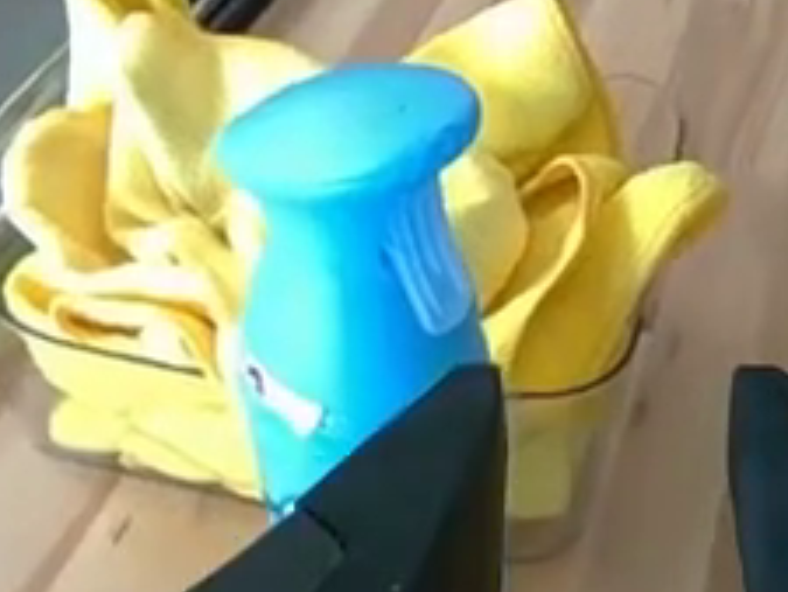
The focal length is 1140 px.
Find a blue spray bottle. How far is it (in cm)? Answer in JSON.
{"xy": [358, 324], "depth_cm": 22.5}
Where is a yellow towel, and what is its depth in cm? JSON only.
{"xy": [124, 285], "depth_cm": 38.6}
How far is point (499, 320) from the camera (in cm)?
36.0
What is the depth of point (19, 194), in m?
0.391
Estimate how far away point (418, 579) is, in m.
0.065
